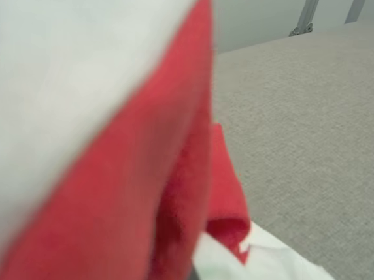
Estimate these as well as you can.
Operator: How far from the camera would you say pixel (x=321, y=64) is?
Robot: 46.1 cm
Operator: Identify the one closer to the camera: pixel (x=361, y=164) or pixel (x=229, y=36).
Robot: pixel (x=361, y=164)
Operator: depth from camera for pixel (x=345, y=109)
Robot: 35.5 cm
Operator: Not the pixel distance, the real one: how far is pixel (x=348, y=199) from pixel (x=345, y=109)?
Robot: 13.8 cm
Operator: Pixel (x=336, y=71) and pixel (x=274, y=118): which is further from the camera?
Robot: pixel (x=336, y=71)
